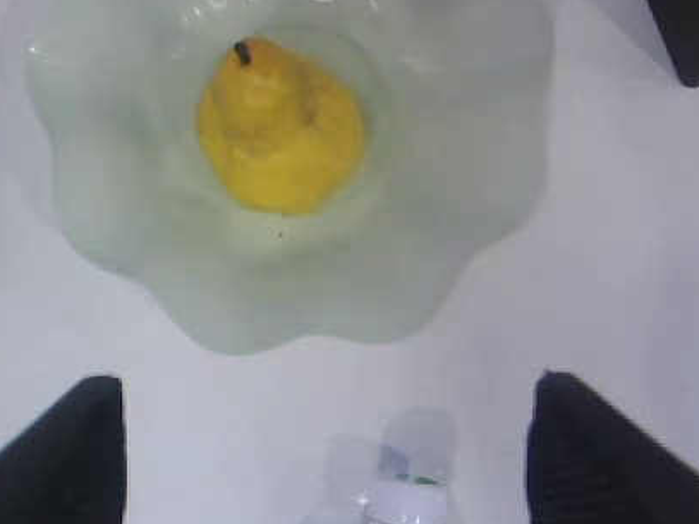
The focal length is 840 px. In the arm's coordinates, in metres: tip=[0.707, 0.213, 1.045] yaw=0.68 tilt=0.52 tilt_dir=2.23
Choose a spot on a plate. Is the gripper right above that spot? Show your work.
Plate: pixel (449, 172)
Going straight down, the gripper lands at: (308, 372)
Error right in the image ≈ 0.062 m
Error up in the image ≈ 0.089 m
Image right, in the arm's axes = (cos(yaw), sin(yaw)) = (cos(0.68), sin(0.68)) = (0.778, 0.629)
Image up, in the arm's axes = (-sin(yaw), cos(yaw)) = (-0.629, 0.778)
Move = error right × image right + error up × image up = 0.062 × (0.778, 0.629) + 0.089 × (-0.629, 0.778) = (-0.008, 0.108) m
Goal = tip + move = (0.707, 0.213) + (-0.008, 0.108) = (0.699, 0.321) m
Distance to move = √((-0.008)² + 0.108²) = 0.108 m
Lined up (within 0.02 m)? 0.108 ≥ 0.02, so no
